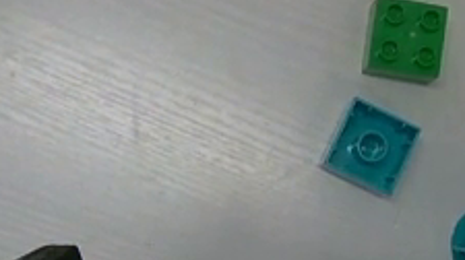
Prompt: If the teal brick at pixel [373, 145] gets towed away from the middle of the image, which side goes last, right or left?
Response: left

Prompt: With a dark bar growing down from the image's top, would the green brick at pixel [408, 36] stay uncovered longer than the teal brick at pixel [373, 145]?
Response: no

